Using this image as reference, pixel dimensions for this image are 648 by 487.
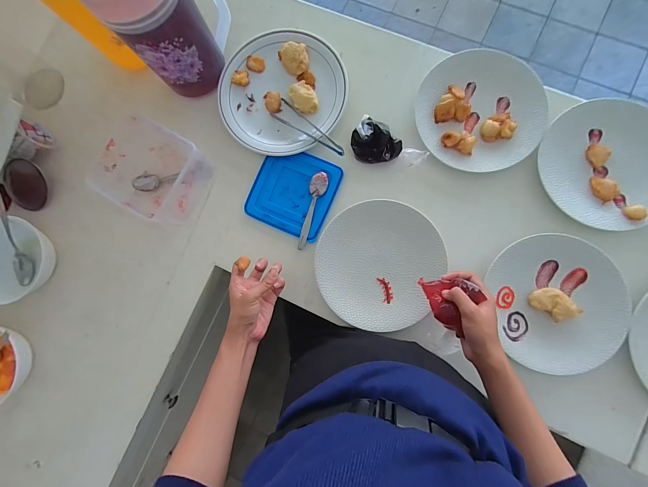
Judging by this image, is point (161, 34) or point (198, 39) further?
point (198, 39)

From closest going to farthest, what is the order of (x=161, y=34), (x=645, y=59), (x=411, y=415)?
1. (x=411, y=415)
2. (x=161, y=34)
3. (x=645, y=59)

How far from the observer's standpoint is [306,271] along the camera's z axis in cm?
51.1

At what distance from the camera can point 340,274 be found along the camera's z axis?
495 mm

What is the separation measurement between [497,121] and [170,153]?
1.831ft

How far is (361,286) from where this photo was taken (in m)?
0.495

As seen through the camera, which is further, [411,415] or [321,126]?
[321,126]

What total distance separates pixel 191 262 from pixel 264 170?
202mm

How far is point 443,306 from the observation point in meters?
0.412

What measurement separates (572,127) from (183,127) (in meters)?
0.643

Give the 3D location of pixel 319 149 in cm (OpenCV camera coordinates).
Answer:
(-0.8, -15.6, 51.4)

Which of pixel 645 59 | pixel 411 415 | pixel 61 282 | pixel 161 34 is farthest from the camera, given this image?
pixel 645 59

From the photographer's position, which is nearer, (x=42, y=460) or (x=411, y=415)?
(x=411, y=415)

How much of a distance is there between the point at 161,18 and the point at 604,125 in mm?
661

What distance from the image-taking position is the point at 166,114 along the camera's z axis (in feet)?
1.820

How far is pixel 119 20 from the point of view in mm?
384

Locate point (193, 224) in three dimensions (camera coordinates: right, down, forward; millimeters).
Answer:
(-225, -32, 529)

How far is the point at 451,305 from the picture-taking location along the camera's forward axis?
1.329 feet

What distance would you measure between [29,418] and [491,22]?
6.177 feet

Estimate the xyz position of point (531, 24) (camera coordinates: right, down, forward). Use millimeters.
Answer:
(840, -887, 1247)

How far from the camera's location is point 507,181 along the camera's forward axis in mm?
495

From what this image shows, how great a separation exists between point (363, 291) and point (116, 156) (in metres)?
0.453

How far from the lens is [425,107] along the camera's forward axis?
499 millimetres
